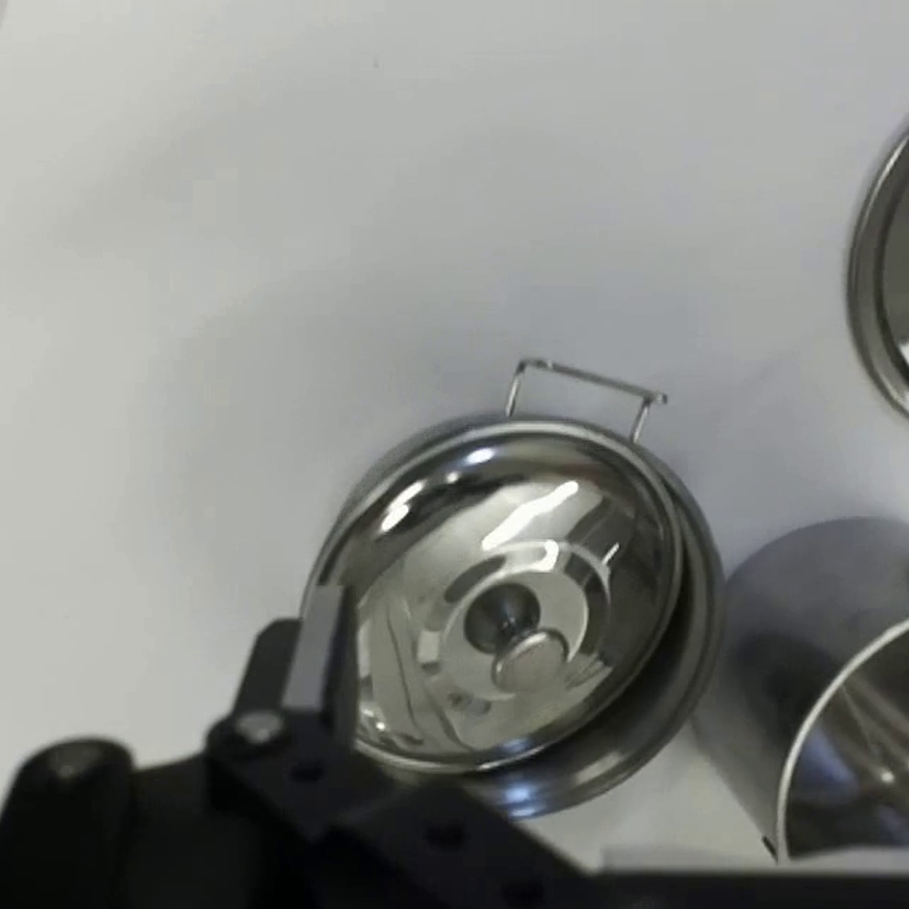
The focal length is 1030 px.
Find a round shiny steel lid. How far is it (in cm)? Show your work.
Position in the image: (505, 553)
Opposite edges: (465, 424), (546, 744)
Size in pixels = sqrt((546 - 465)^2 + (744 - 424)^2) = 330 px
Physical size: about 8.7 cm
Depth = focal length * physical size / size in pixels = 1030 * 8.7 / 330 = 27.2 cm
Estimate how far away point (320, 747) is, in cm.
11.4
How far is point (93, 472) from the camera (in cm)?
26.5
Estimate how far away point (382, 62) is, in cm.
24.5
